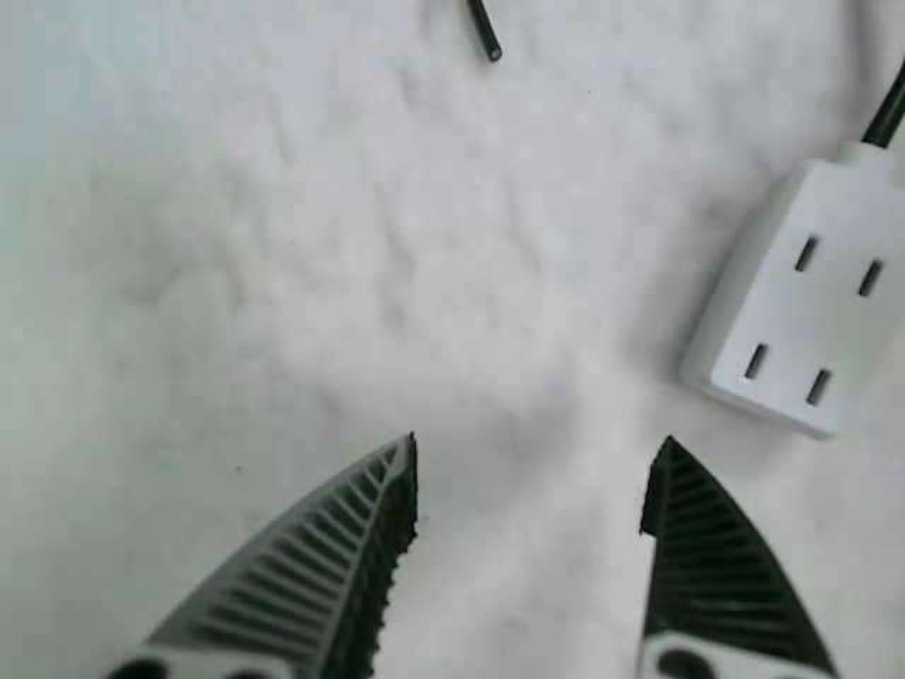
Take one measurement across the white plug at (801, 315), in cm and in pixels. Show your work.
Actual size ≈ 5.8 cm
Edge pixels: (757, 413), (879, 148)
Apparent size = sqrt((879 - 757)^2 + (413 - 148)^2) = 292 px
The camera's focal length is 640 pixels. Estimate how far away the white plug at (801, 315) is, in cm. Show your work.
Distance = focal length * actual size / apparent size = 640 * 5.8 / 292 = 12.7 cm
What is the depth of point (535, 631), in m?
0.15
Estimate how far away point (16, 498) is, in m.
0.18
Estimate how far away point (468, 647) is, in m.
0.15
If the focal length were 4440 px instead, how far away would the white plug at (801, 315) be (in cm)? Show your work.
Distance = focal length * actual size / apparent size = 4440 * 5.8 / 292 = 88.2 cm
